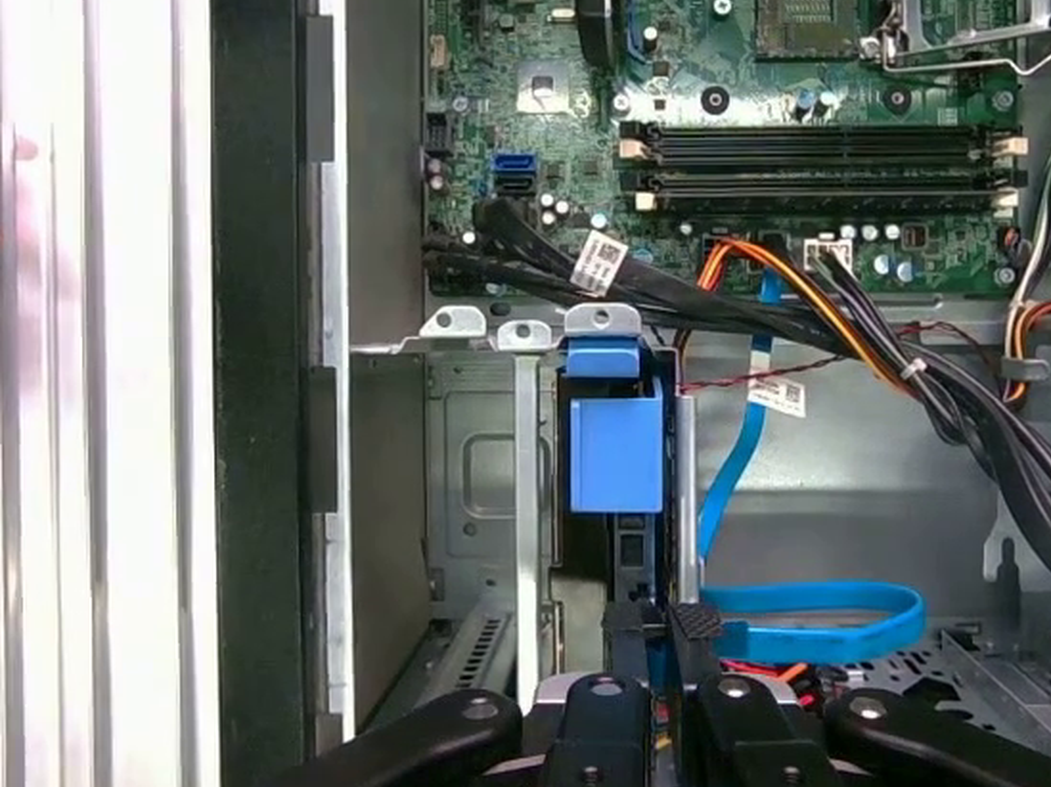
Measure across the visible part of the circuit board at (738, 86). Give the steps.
Physical size ~ 24.4 cm
Opposite edges: (429, 86), (1015, 86)
Size in pixels = 1015 - 429 = 586 px
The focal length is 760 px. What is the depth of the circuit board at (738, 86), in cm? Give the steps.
Distance from the camera = focal length * physical size / size in pixels = 760 * 24.4 / 586 = 31.6 cm
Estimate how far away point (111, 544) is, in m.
0.339
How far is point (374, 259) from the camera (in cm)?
24.2
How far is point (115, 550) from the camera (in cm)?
33.9
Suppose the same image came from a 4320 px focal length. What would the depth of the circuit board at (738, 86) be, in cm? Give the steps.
Distance from the camera = focal length * physical size / size in pixels = 4320 * 24.4 / 586 = 179.9 cm
